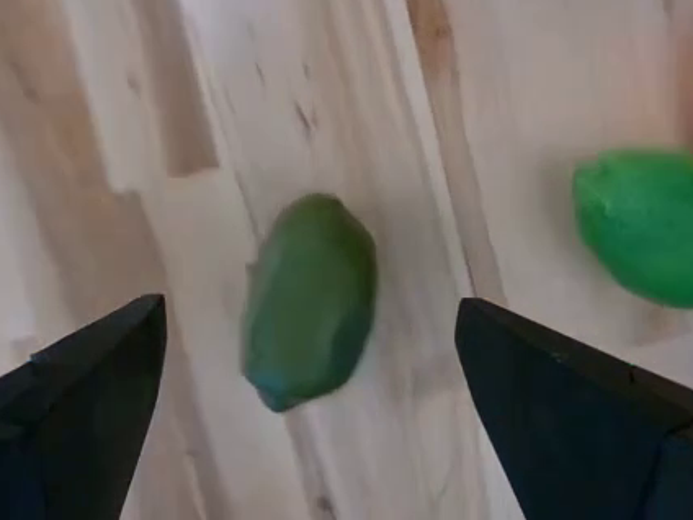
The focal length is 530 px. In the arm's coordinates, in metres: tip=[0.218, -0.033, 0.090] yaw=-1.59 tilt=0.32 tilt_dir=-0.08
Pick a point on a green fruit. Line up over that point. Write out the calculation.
Green fruit: at (312, 285)
Spot straight below the gripper: (302, 282)
Gap right in the picture ≈ 0.004 m
Gap up in the picture ≈ -0.001 m
Picture right, in the arm's axes = (cos(yaw), sin(yaw)) = (cos(-1.59), sin(-1.59)) = (-0.019, -1.000)
Picture up, in the arm's axes = (-sin(yaw), cos(yaw)) = (1.000, -0.019)
Move = gap right * picture right + gap up * picture up = 0.004 * (-0.019, -1.000) + (-0.001) * (1.000, -0.019) = (-0.001, -0.004) m
New position = tip + move = (0.218, -0.033) + (-0.001, -0.004) = (0.217, -0.037) m
Length of the move = sqrt((-0.001)^2 + (-0.004)^2) = 0.004 m
Lined up before moving (within 0.02 m)? 0.004 < 0.02, so yes
